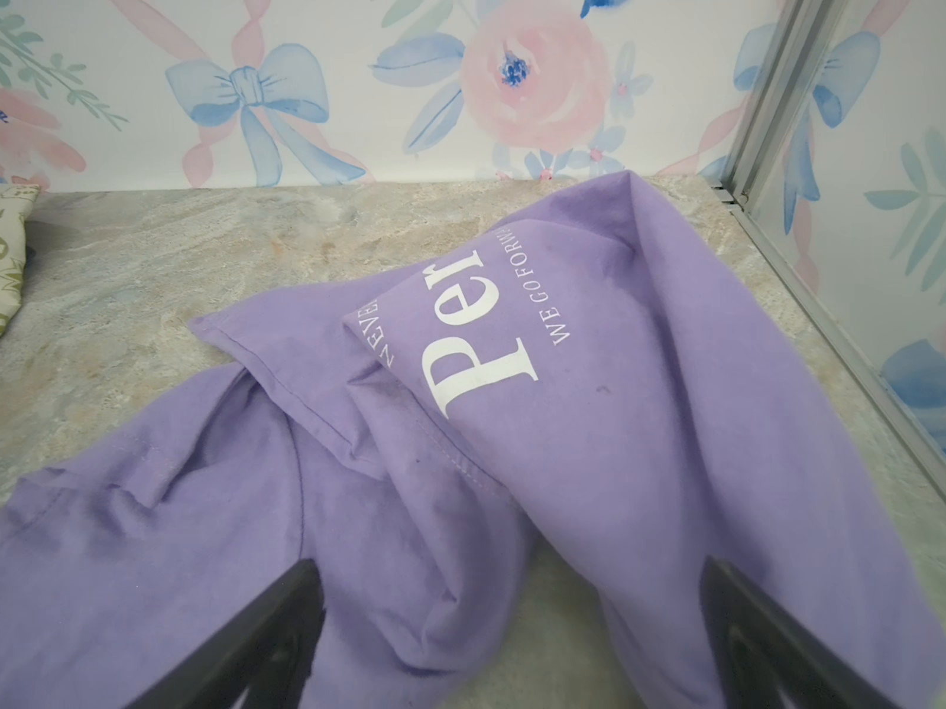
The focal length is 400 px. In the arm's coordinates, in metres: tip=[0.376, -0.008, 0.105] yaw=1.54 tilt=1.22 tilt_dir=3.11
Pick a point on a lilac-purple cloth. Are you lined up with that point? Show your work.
Lilac-purple cloth: pixel (560, 380)
Spot straight below the gripper: (508, 653)
Gap right in the image ≈ 0.022 m
Gap up in the image ≈ 0.083 m
Image right, in the arm's axes = (cos(yaw), sin(yaw)) = (cos(1.54), sin(1.54)) = (0.031, 1.000)
Image up, in the arm's axes = (-sin(yaw), cos(yaw)) = (-1.000, 0.031)
Move = gap right × image right + gap up × image up = 0.022 × (0.031, 1.000) + 0.083 × (-1.000, 0.031) = (-0.082, 0.025) m
Goal = tip + move = (0.376, -0.008) + (-0.082, 0.025) = (0.294, 0.017) m
Distance to move = √((-0.082)² + 0.025²) = 0.086 m
Lined up (within 0.02 m)? 0.086 ≥ 0.02, so no
